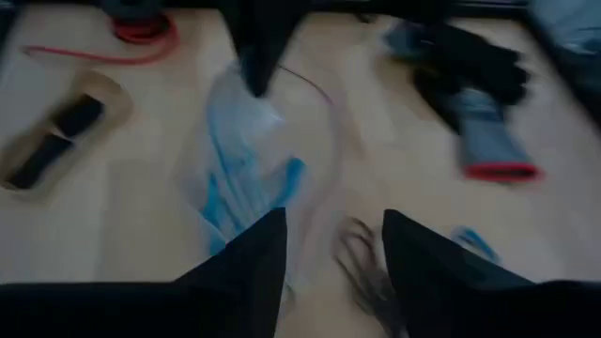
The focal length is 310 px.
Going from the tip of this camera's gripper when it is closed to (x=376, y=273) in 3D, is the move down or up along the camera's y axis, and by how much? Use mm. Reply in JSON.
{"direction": "down", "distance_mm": 74}

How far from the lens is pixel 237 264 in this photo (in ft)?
0.219

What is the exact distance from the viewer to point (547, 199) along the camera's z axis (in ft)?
1.136

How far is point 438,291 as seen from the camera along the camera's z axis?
6.7cm

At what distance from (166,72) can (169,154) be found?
0.110 m

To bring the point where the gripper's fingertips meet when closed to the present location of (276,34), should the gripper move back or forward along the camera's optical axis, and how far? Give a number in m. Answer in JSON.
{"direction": "forward", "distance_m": 0.049}

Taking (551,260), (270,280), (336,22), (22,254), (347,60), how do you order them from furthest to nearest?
1. (336,22)
2. (347,60)
3. (551,260)
4. (22,254)
5. (270,280)

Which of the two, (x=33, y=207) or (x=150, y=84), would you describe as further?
(x=150, y=84)

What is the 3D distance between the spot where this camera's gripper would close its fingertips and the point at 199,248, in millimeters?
190

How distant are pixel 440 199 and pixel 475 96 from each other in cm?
15.6

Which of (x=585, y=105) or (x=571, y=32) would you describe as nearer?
(x=585, y=105)

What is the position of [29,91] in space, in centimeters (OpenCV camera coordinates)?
(-28.1, -8.1, 31.0)

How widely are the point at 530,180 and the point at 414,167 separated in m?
0.144

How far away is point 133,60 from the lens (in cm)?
34.9

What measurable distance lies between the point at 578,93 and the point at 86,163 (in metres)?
0.628

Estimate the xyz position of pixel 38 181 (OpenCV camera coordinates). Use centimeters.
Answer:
(-22.5, 0.9, 25.7)

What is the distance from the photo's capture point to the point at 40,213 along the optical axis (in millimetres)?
257

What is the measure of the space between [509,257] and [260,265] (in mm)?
326

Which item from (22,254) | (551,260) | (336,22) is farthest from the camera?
(336,22)

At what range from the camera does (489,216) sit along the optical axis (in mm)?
323

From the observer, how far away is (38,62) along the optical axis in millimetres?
329

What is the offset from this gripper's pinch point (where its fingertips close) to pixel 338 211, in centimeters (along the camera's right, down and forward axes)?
(2.4, 2.1, 19.0)

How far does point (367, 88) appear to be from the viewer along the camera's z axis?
0.386m

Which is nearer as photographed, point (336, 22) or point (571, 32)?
point (336, 22)

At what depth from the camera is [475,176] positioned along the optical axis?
1.124 feet

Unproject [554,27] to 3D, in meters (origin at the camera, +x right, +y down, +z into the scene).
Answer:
(0.413, -0.235, 0.497)

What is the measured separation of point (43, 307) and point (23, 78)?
40.0cm
